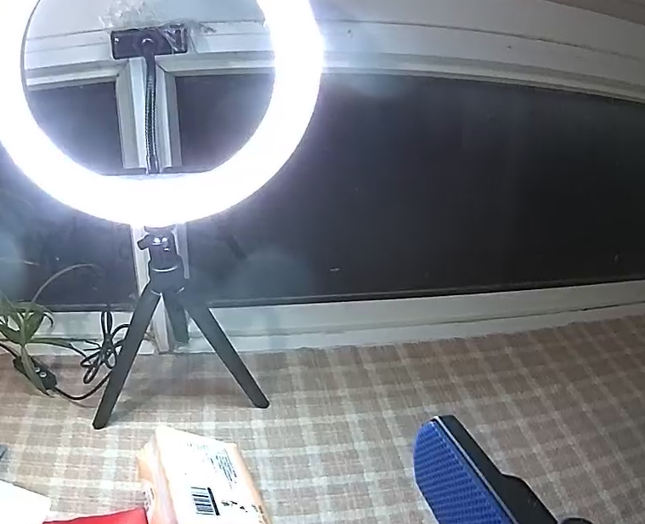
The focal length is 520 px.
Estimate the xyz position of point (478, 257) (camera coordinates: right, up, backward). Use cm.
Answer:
(21.5, 0.6, -69.4)

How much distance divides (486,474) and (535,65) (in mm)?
544

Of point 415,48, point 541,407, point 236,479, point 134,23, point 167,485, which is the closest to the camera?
point 167,485

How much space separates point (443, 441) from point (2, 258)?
54.6cm

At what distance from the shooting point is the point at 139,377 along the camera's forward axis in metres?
0.550

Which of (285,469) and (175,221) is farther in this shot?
(285,469)

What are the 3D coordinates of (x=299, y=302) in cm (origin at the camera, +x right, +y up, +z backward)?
(-2.9, -5.1, -66.7)

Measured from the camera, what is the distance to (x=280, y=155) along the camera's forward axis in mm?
396

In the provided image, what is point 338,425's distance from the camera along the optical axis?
513 mm

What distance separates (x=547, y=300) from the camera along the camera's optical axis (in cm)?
72.7

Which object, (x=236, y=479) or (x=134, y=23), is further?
(x=134, y=23)

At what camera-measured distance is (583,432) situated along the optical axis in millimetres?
510

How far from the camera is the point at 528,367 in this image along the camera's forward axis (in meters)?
0.614

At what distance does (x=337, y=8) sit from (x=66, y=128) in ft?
1.034

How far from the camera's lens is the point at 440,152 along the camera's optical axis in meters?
0.614

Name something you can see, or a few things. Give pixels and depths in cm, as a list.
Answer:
- orange tissue pack (211, 496): 35.0 cm
- tripod (151, 62): 45.2 cm

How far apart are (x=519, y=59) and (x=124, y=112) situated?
1.395 feet

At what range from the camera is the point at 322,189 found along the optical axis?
607 millimetres
